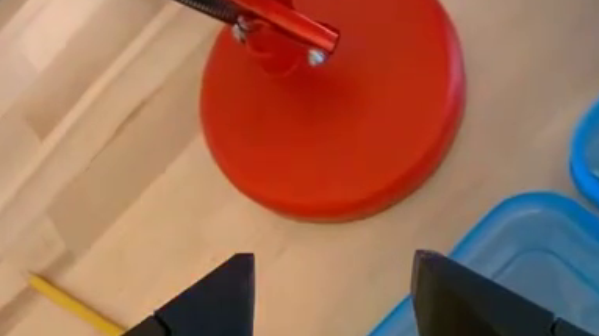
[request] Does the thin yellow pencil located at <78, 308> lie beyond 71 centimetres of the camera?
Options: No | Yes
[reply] No
